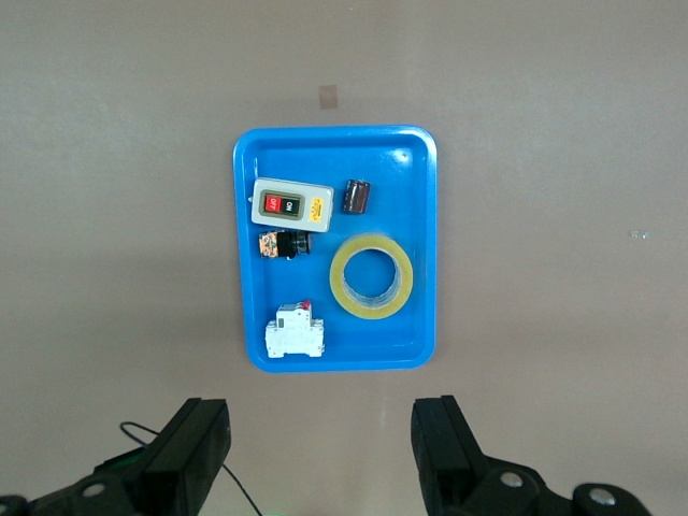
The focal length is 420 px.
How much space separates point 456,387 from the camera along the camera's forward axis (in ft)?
2.06

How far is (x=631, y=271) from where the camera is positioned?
0.60m

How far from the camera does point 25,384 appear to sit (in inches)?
24.23

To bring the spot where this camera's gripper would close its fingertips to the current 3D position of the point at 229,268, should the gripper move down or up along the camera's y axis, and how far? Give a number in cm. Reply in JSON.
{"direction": "up", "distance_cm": 5.4}

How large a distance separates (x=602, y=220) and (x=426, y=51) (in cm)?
33.9

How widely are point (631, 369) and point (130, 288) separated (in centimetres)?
75.1

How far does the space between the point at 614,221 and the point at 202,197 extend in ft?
1.89

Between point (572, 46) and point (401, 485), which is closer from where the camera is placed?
point (572, 46)

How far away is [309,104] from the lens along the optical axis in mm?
548

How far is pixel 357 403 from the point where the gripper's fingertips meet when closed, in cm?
49.0

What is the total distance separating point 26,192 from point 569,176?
2.442ft

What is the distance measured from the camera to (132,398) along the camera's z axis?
0.62m

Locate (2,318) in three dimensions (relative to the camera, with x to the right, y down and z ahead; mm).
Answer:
(-497, 81, 596)

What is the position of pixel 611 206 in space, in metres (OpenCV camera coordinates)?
(0.370, -0.078, 0.579)

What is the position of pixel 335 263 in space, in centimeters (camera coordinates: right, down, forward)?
(-1.5, 0.2, 54.2)

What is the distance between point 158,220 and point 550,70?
0.56 m

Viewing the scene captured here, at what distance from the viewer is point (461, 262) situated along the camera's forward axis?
59.2 centimetres

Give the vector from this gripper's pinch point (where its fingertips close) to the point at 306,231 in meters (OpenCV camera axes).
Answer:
(-0.043, -0.103, 0.389)

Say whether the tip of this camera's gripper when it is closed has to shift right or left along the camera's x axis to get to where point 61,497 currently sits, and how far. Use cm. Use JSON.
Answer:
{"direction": "left", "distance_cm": 6.3}

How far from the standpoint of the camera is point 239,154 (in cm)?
53.3

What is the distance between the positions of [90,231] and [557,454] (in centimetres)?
77.3

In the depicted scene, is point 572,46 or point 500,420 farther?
point 500,420

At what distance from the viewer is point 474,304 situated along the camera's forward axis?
0.60 meters

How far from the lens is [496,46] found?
53.7 centimetres

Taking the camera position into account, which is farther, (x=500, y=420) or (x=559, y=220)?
(x=500, y=420)
